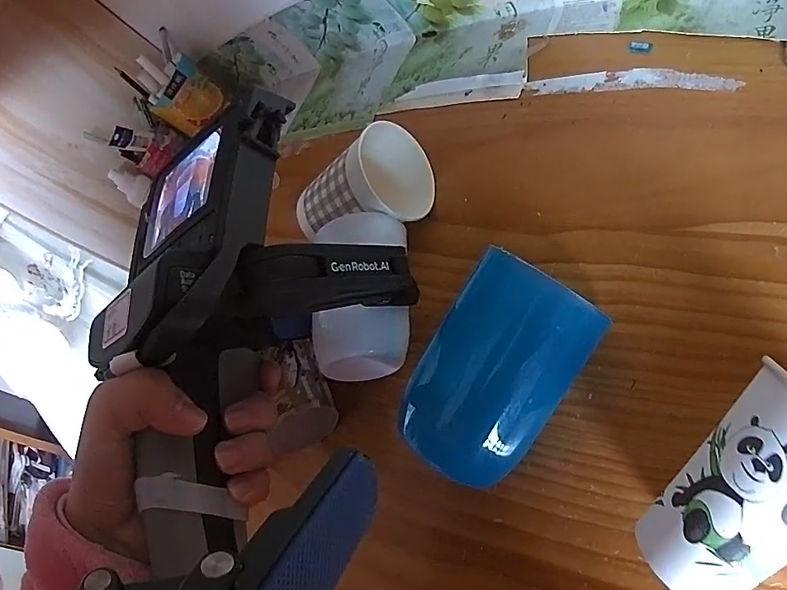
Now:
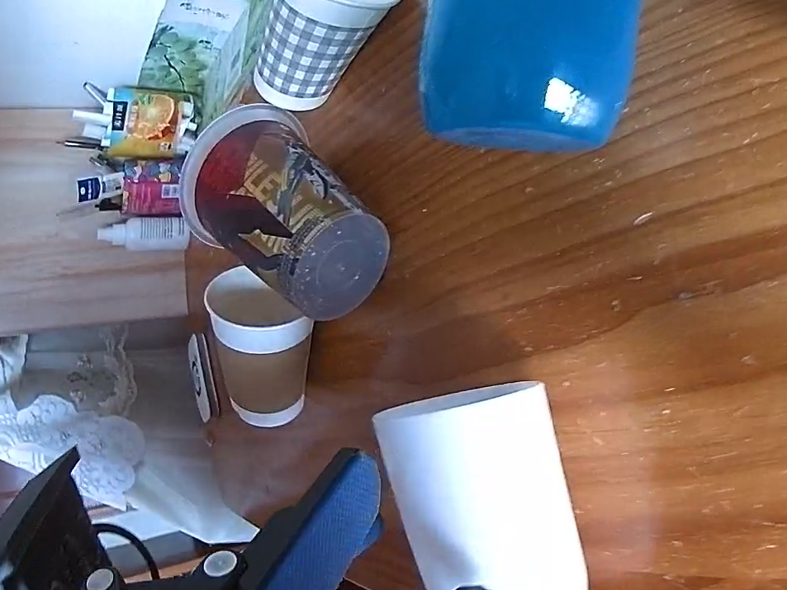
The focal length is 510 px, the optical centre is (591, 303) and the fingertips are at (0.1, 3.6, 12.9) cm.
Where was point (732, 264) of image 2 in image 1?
[532, 573]
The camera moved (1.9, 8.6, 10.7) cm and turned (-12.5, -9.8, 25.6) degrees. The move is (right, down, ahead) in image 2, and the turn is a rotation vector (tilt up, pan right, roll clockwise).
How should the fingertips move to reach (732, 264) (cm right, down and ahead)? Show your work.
Match in image 1: (532, 573)
Lens distortion: too large to triangulate
Estimated depth ≈ 14.4 cm
Right of the camera = (x − centre x) × depth / focal length = (732 − 591) × 14.4 / 510 = 4.0 cm
Down from the camera = (y − centre y) × depth / focal length = (264 − 303) × 14.4 / 510 = -1.1 cm
From the fingertips = (right, down, depth) − fingertips = (4.0, -1.1, 14.4) − (0.1, 3.6, 12.9) = (3.9, -4.7, 1.5) cm
Is that point where the fingertips would close? no
